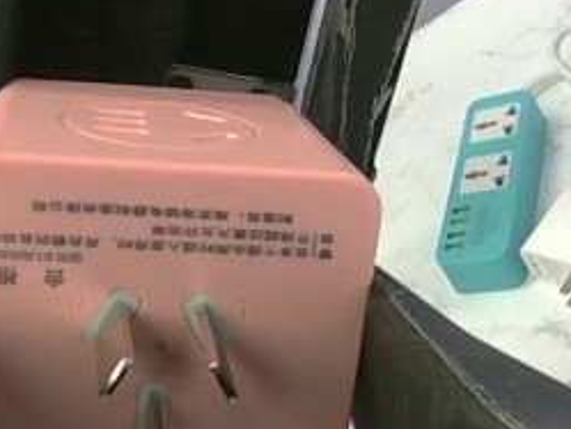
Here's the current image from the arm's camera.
Input: Which way, right or left, should the teal power strip be shifted to be centred horizontally in the image?
Output: Left.
Input: Considering the gripper fingers open to 10 cm, is the teal power strip too wide to fit between them?
Output: No.
